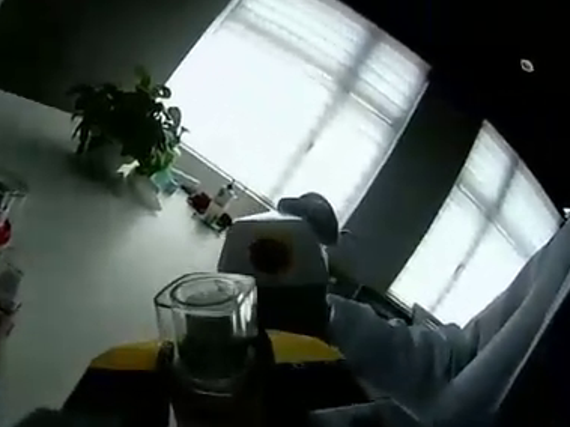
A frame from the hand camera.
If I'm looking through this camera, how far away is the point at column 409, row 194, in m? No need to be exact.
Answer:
2.48m
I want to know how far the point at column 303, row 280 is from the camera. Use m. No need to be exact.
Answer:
0.21m
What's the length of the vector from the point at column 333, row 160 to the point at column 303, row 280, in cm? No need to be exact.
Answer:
231cm
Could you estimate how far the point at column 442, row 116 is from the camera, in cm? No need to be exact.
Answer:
246cm
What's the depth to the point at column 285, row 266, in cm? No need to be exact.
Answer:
20cm
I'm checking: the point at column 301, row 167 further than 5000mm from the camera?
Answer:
No
